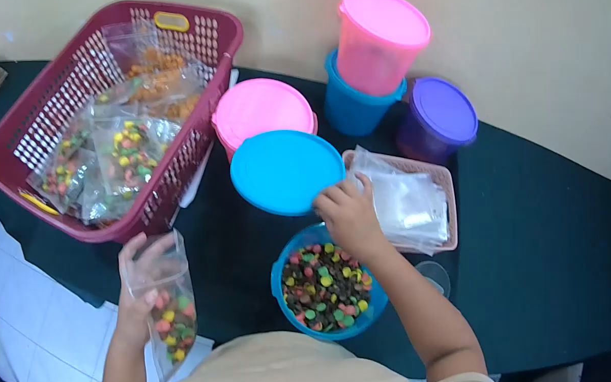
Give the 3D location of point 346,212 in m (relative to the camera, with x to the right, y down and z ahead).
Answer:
(0.062, 0.032, 0.464)

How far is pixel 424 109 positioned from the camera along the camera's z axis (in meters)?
0.741

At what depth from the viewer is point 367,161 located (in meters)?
0.778

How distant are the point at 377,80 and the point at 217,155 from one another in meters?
0.461

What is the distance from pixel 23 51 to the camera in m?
0.881

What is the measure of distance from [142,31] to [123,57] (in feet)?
0.391

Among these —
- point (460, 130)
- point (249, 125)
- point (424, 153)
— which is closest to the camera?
point (249, 125)

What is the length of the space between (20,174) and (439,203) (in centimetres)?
106.0

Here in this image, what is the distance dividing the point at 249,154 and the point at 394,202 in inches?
15.57

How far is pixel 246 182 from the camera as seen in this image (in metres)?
0.526

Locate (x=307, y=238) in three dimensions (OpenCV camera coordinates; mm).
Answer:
(5, 101, 658)

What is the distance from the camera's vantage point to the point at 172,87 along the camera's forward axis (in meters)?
0.683

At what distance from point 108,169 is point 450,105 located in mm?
843

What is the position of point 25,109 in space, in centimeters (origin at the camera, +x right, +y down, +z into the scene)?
(-61.1, -18.1, 46.5)

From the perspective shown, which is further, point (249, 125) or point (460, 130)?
point (460, 130)

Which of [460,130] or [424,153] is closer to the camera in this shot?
[460,130]

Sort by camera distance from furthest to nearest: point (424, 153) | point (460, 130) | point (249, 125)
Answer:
1. point (424, 153)
2. point (460, 130)
3. point (249, 125)

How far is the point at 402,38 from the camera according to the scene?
60.6cm

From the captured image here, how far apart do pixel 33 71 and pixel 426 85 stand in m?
1.620

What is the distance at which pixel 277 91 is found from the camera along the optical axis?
668 mm

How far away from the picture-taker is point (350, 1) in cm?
57.3

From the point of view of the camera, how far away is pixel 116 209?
50.1 cm
